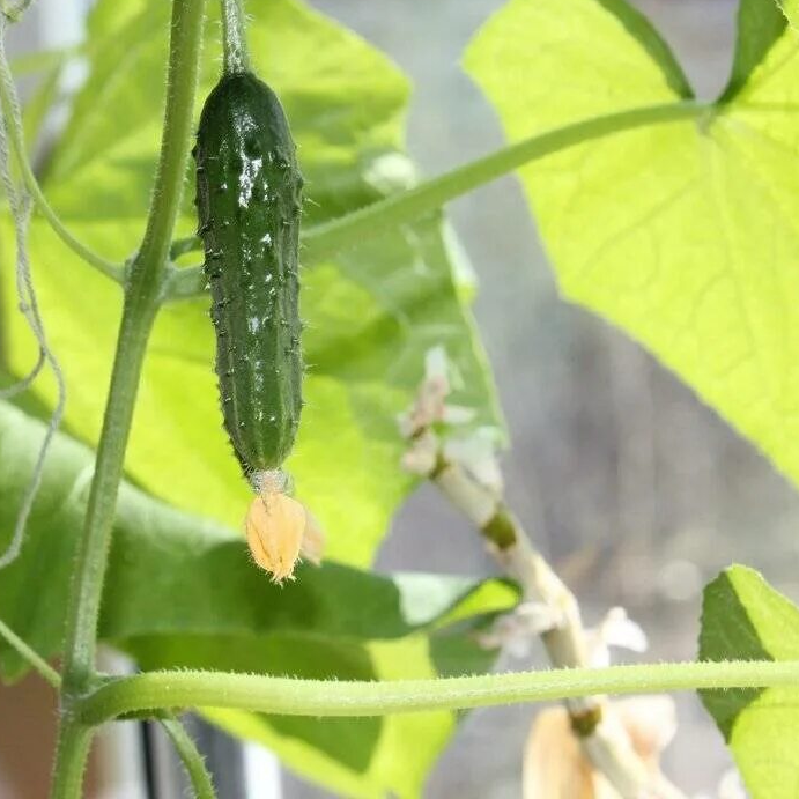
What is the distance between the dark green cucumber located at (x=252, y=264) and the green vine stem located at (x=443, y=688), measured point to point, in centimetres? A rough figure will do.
9 centimetres.
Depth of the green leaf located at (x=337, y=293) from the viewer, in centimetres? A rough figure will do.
55 centimetres.
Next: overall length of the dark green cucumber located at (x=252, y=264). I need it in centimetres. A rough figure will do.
7 centimetres.
